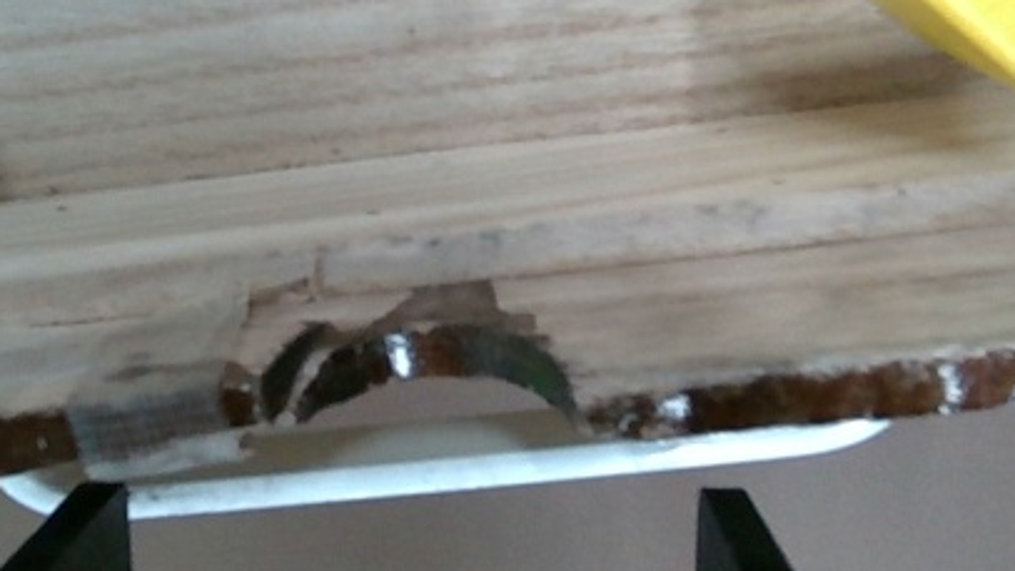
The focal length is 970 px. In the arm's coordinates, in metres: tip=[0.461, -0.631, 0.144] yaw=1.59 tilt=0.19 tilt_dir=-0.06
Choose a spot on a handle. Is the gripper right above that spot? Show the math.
Handle: pixel (442, 467)
Going straight down, the gripper lands at: (417, 506)
Error right in the picture: about 0.005 m
Error up in the picture: about 0.008 m
Picture right, in the arm's axes = (cos(yaw), sin(yaw)) = (cos(1.59), sin(1.59)) = (-0.019, 1.000)
Picture up, in the arm's axes = (-sin(yaw), cos(yaw)) = (-1.000, -0.019)
Move = error right * picture right + error up * picture up = 0.005 * (-0.019, 1.000) + 0.008 * (-1.000, -0.019) = (-0.008, 0.005) m
Goal = tip + move = (0.461, -0.631) + (-0.008, 0.005) = (0.453, -0.626) m
Distance to move = sqrt((-0.008)^2 + 0.005^2) = 0.009 m
Lined up (within 0.02 m)? 0.009 < 0.02, so yes
